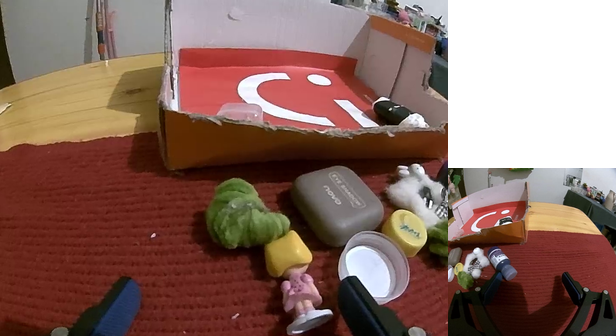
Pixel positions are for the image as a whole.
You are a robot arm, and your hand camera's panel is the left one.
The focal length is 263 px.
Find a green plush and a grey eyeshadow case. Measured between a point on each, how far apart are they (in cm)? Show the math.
Green plush: pixel (242, 216), depth ≈ 12.3 cm
Grey eyeshadow case: pixel (336, 204), depth ≈ 13.9 cm
Offset in the image plane ≈ 5.3 cm
Depth offset = 13.9 − 12.3 = 1.6 cm
Straight-line distance = √(offset in the image plane² + depth offset²) = √(5.3² + 1.6²) = 5.5 cm
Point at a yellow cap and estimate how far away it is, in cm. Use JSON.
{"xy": [404, 232], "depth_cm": 13.6}
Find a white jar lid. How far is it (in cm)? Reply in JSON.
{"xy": [373, 267], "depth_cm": 13.2}
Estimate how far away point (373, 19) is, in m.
0.27
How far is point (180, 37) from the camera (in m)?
0.27
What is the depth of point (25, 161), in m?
0.17
